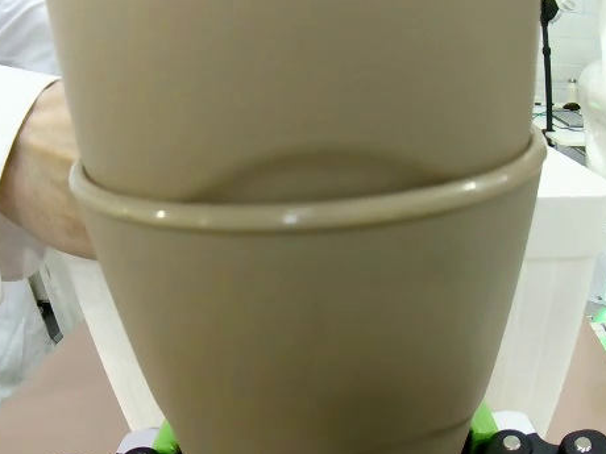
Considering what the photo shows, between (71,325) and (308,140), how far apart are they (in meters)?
2.35

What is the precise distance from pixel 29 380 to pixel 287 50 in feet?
1.72

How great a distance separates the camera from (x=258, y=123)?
0.05 meters

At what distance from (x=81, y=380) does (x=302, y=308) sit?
18.33 inches

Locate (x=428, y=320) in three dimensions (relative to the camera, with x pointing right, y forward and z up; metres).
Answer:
(0.018, 0.067, -0.014)

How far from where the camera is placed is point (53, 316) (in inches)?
91.69

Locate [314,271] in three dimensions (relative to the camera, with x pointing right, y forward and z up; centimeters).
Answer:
(0.1, 6.0, -0.6)

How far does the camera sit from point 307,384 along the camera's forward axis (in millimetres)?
69

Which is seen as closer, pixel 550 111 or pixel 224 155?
pixel 224 155

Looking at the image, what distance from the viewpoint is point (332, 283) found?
6.1cm

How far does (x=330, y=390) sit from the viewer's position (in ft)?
0.23

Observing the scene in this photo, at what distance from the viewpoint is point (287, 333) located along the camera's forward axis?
0.07m

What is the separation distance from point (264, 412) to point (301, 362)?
0.51 inches

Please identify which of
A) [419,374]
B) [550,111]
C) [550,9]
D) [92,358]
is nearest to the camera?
[419,374]

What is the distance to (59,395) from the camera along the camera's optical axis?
41.7 cm

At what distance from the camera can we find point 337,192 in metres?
0.06

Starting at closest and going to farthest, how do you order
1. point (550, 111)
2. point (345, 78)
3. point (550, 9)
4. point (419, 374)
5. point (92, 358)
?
1. point (345, 78)
2. point (419, 374)
3. point (92, 358)
4. point (550, 9)
5. point (550, 111)

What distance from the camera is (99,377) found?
446mm

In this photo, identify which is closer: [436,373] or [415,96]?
[415,96]

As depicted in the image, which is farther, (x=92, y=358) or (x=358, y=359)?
(x=92, y=358)

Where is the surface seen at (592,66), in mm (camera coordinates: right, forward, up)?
(450, 619, 249)

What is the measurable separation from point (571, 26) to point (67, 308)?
3479 mm
